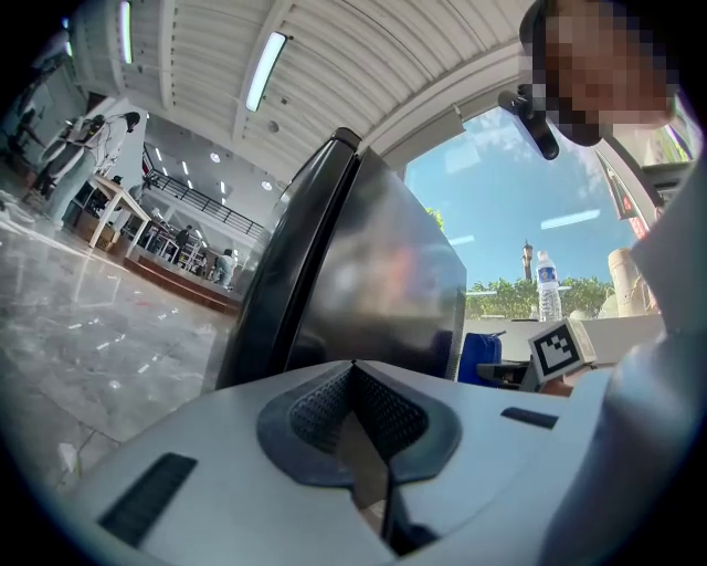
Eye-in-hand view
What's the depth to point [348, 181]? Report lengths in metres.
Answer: Approximately 0.151 m.
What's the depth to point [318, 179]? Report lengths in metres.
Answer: Approximately 0.131 m.
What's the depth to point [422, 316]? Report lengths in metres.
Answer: Approximately 0.207 m.
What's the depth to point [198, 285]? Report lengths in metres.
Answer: Approximately 1.811 m.
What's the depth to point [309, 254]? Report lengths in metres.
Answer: Approximately 0.122 m.
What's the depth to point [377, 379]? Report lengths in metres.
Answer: Approximately 0.088 m.
